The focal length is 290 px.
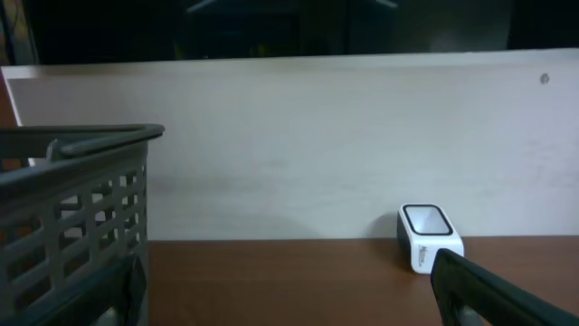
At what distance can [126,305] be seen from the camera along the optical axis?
0.283 feet

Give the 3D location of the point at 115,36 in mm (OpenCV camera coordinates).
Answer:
(-360, -261, 597)

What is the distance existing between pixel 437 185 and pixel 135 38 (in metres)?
0.707

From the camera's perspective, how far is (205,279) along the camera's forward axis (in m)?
0.517

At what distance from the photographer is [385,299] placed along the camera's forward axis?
1.498 ft

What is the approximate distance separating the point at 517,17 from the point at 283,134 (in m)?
0.518

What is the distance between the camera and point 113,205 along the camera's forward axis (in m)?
0.264

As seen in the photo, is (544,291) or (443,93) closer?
(544,291)

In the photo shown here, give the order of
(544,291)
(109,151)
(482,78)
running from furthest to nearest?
1. (482,78)
2. (544,291)
3. (109,151)

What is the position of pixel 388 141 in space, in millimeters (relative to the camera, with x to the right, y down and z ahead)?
(205, -47, 616)

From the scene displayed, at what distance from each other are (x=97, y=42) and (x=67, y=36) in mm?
62

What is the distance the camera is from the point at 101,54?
60.5cm

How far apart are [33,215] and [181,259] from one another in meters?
0.427

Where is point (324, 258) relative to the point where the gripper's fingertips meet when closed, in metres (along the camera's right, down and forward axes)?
(0.066, 0.151, 0.478)

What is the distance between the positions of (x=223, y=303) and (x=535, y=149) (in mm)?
690

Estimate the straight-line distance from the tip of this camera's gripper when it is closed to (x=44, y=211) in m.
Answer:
0.189

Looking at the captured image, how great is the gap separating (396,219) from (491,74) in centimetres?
35.3

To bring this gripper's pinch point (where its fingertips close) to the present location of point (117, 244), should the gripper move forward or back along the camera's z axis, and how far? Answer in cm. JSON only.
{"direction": "forward", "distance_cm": 17.8}

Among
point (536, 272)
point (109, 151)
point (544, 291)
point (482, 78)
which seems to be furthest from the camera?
point (482, 78)

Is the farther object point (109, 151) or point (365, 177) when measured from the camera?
point (365, 177)

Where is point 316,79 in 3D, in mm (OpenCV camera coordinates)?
(51, -170, 591)

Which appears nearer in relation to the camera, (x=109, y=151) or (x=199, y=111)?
(x=109, y=151)

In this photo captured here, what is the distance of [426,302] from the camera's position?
17.54 inches

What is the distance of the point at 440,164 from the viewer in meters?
0.625

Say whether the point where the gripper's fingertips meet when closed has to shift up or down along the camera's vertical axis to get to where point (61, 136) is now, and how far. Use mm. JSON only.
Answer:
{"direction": "up", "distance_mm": 66}

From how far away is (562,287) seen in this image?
0.472 metres

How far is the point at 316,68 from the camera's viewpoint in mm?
586
